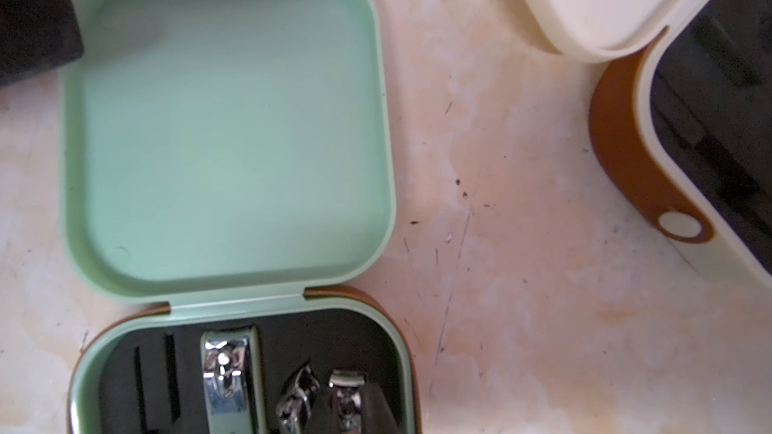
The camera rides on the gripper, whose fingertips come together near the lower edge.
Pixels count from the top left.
Query: Figure out the distance from the fingertips to the mint-handled clipper at column 349, row 382. I need it in millimetres. Roughly is fine.
Result: 12 mm
